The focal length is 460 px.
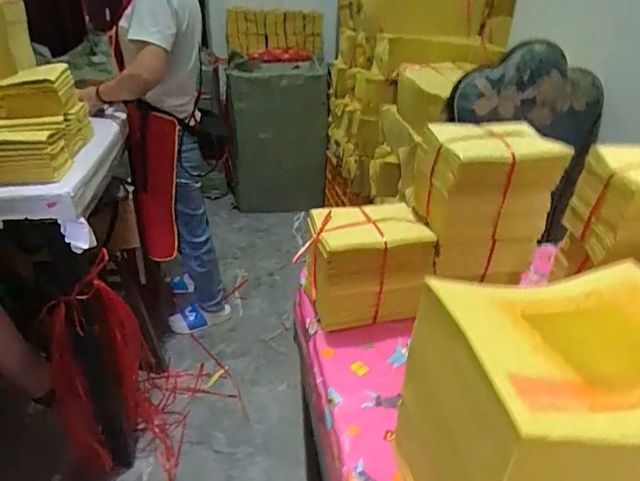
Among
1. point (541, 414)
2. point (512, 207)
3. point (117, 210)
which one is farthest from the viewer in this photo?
point (117, 210)

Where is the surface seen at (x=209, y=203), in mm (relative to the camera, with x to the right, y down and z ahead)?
(-644, -216, 2659)

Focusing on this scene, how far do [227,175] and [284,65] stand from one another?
2.348 ft

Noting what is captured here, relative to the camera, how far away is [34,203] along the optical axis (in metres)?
0.873

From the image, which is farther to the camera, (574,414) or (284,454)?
(284,454)

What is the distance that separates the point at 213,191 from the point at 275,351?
1.271 m

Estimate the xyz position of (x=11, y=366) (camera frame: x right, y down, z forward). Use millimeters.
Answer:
(-702, 286, 1041)

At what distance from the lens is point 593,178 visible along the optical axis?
0.621 metres

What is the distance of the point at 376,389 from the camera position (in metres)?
0.564

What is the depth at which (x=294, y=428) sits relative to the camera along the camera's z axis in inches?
53.92

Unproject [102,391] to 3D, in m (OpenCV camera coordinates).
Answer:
(-0.552, 0.381, 1.159)

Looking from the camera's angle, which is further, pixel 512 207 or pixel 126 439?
pixel 126 439

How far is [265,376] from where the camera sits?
1.583m

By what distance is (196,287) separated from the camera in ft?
5.992

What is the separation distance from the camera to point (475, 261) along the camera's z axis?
0.679 metres

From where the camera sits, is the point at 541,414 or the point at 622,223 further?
the point at 622,223

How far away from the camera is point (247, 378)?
155.8 centimetres

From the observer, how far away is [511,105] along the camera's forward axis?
1278 millimetres

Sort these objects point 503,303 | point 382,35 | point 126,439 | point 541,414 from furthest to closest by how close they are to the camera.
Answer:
point 382,35 > point 126,439 > point 503,303 > point 541,414

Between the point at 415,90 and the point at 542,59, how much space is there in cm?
34.4

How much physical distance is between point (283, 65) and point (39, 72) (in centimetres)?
145.4

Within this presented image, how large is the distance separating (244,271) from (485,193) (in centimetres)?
157.4

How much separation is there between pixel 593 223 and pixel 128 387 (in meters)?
1.140
